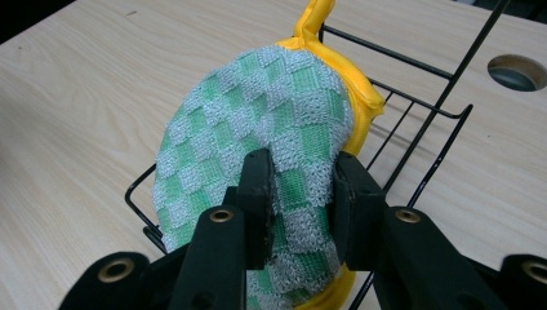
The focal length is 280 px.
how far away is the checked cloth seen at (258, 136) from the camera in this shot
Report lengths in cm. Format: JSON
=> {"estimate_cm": 11.2}
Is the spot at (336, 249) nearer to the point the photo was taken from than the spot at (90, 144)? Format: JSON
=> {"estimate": true}
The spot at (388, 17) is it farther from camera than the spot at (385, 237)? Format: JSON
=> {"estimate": true}
